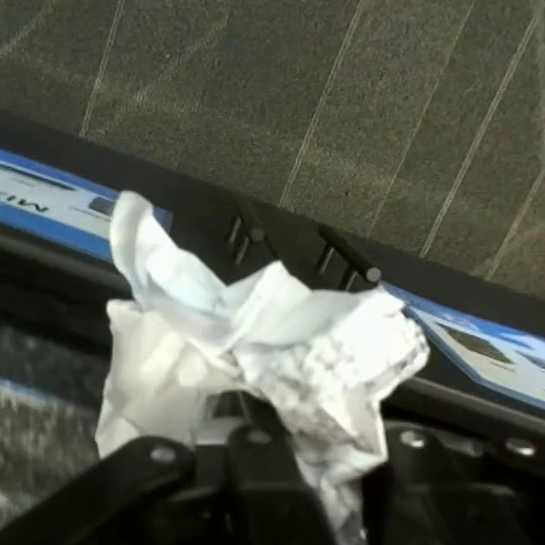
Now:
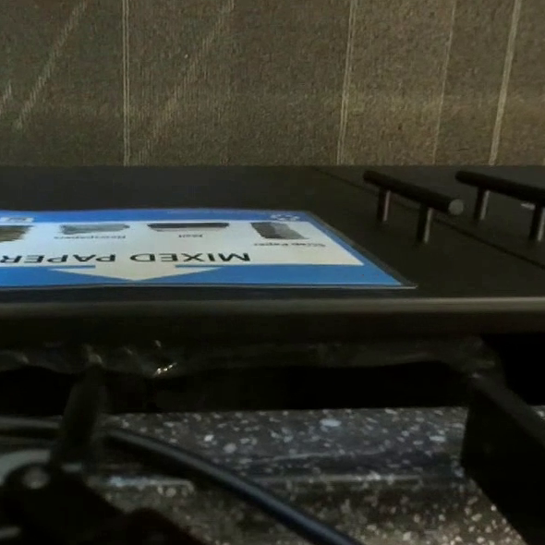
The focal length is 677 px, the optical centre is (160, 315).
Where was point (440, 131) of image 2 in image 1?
[382, 209]
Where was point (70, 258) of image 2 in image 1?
out of view
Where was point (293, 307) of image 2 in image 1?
[31, 252]
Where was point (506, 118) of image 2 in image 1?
[447, 219]
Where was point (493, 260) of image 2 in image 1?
hidden
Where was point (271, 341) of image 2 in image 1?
[6, 279]
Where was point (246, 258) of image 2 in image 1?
[42, 210]
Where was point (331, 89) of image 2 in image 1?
[293, 134]
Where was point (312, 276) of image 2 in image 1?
[81, 240]
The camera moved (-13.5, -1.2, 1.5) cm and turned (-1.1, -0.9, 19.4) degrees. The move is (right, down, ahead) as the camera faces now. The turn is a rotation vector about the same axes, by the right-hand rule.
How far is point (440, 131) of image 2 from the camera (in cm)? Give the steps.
Same point in image 1: (382, 209)
Lens distortion: small
With the camera's turn undone = (382, 209) rotated by (1.1, 0.9, -19.4) degrees = (344, 125)
Shift in x = 344 − 440 = -96 px
Pixels from centre = 344 − 160 = 184 px
Depth = (focal length × move right − pixels from centre × move ahead) / shift = (677 × (-13.5) − 184 × 1.5) / (-96) = (-9139.5 − 276) / (-96) = -9415.5 / (-96) = 98.1 cm
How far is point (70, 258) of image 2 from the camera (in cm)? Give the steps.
Same point in image 1: out of view, so can't triangulate
Depth ≈ 40.1 cm
